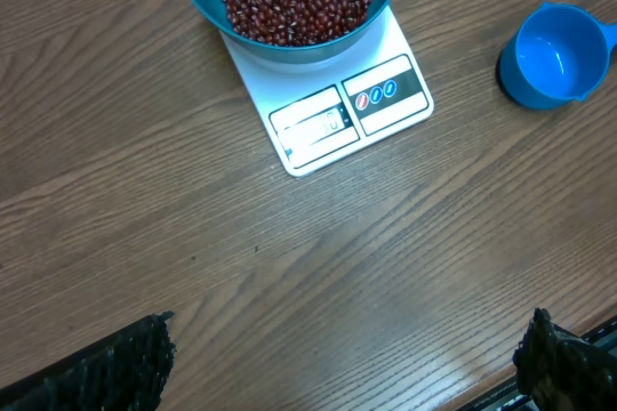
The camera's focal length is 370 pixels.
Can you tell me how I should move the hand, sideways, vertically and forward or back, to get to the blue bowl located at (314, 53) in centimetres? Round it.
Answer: 3 centimeters to the left / 5 centimeters up / 22 centimeters forward.
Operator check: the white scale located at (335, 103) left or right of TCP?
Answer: Left.
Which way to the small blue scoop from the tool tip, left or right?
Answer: Right.
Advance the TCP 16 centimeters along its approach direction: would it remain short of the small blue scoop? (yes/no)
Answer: Yes.
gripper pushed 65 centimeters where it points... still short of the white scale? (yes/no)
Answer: No.
